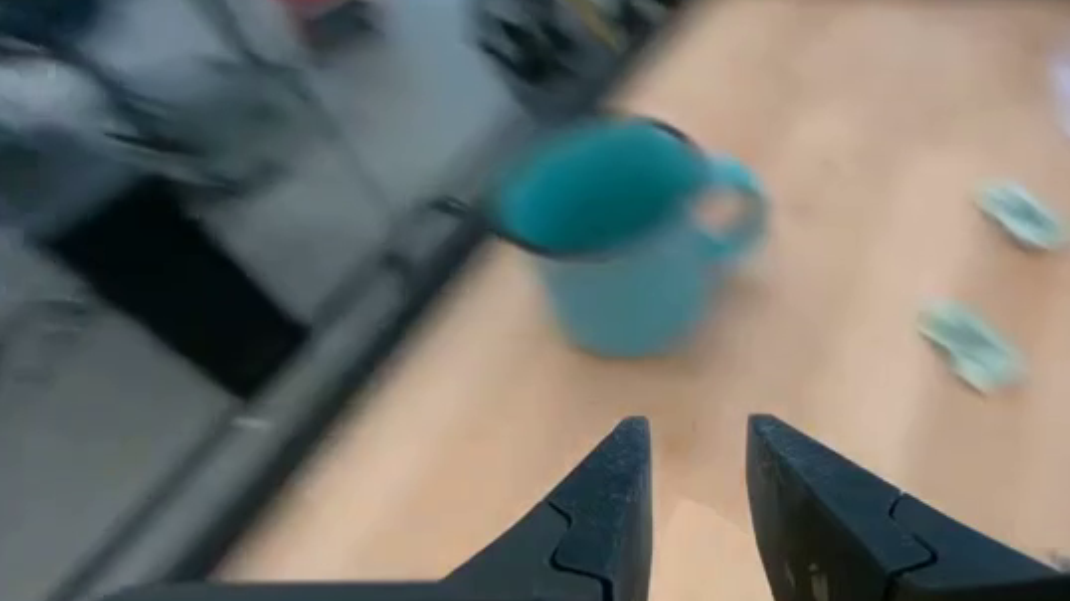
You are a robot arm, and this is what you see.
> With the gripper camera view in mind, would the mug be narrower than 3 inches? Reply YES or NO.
NO
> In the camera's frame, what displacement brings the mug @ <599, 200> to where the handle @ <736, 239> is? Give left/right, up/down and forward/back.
3.3 inches right, 1.0 inches down, 0.1 inches back
